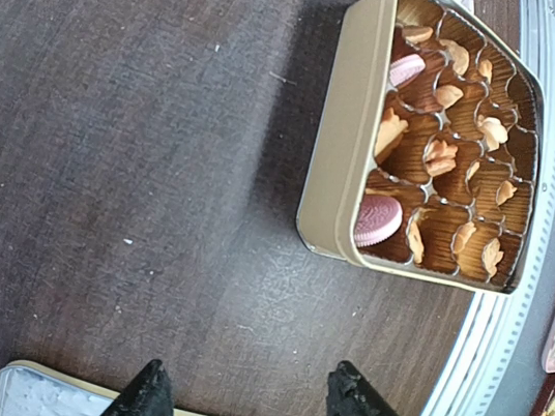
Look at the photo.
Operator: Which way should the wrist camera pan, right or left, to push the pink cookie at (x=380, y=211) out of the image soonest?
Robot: left
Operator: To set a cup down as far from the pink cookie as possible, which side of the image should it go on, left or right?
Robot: left
